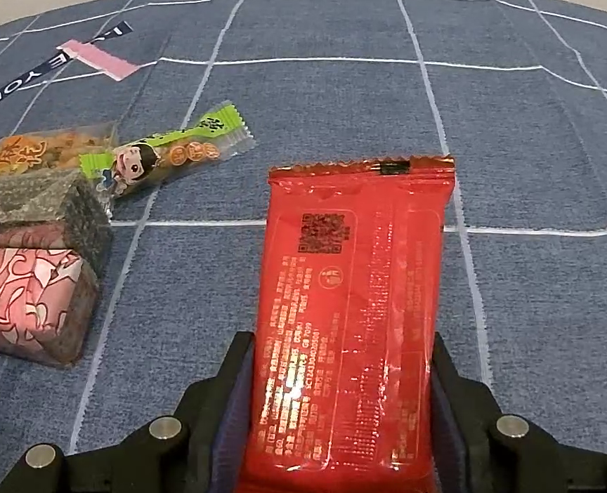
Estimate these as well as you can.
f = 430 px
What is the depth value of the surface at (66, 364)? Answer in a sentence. The depth is 12.7 centimetres.
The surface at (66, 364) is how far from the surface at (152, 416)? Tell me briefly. Close to 3.7 centimetres.
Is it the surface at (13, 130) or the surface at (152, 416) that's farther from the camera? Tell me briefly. The surface at (13, 130).
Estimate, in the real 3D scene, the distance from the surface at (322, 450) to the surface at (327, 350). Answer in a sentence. They're about 2.6 centimetres apart.
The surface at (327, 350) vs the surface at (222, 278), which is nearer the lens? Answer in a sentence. The surface at (327, 350) is closest.
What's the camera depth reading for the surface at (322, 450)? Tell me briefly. About 9.4 centimetres.
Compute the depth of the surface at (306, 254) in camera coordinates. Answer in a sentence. The depth is 12.4 centimetres.
